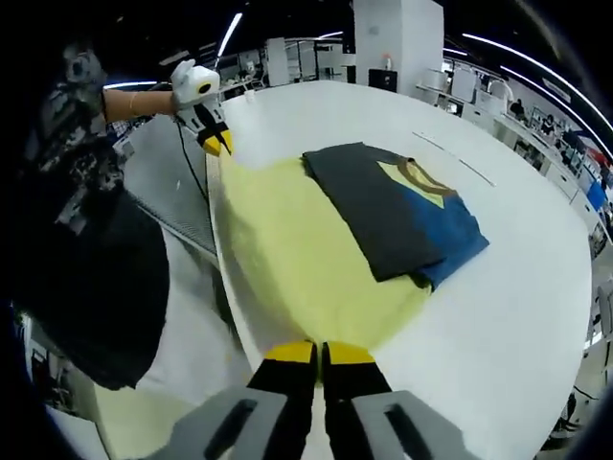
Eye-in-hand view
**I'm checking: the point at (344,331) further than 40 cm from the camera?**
No

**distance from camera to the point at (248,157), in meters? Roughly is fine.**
Approximately 0.43 m

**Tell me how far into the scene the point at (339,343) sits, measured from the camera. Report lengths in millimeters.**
Approximately 103 mm

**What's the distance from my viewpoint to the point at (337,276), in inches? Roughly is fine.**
Approximately 8 in

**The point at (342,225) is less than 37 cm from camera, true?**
Yes

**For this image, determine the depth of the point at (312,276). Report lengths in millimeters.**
Approximately 202 mm

